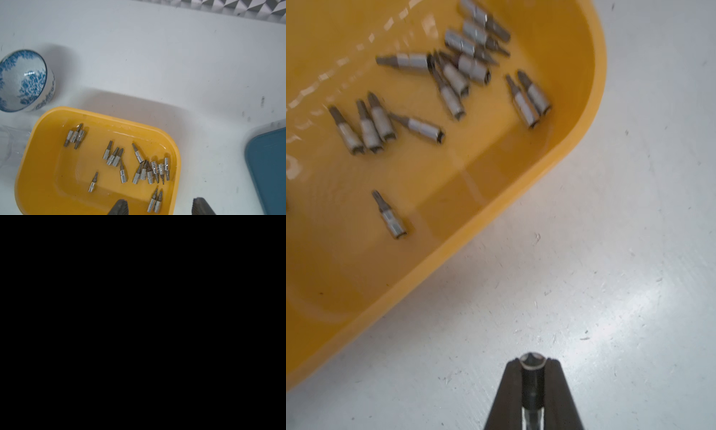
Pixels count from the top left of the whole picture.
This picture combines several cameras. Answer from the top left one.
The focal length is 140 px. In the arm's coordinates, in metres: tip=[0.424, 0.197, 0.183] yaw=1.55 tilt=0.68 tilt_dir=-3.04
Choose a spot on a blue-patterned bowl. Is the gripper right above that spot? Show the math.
Blue-patterned bowl: at (21, 81)
Going straight down, the gripper lands at: (158, 171)
Gap right in the image ≈ -0.290 m
Gap up in the image ≈ 0.168 m
Image right, in the arm's axes = (cos(yaw), sin(yaw)) = (cos(1.55), sin(1.55)) = (0.021, 1.000)
Image up, in the arm's axes = (-sin(yaw), cos(yaw)) = (-1.000, 0.021)
Move = gap right * image right + gap up * image up = -0.290 * (0.021, 1.000) + 0.168 * (-1.000, 0.021) = (-0.174, -0.286) m
New position = tip + move = (0.424, 0.197) + (-0.174, -0.286) = (0.250, -0.089) m
Distance to move = sqrt((-0.174)^2 + (-0.286)^2) = 0.335 m
Lined up (within 0.02 m)? 0.335 >= 0.02, so no
